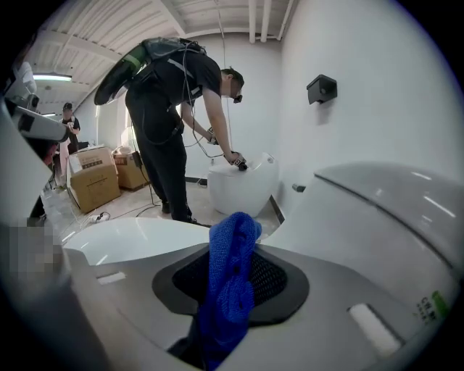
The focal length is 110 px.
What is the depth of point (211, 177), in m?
0.986
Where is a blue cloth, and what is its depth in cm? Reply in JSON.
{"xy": [235, 259], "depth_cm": 8.0}
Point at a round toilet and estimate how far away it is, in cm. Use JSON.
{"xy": [235, 191], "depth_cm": 91.3}
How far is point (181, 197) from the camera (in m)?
0.663
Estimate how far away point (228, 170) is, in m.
0.929
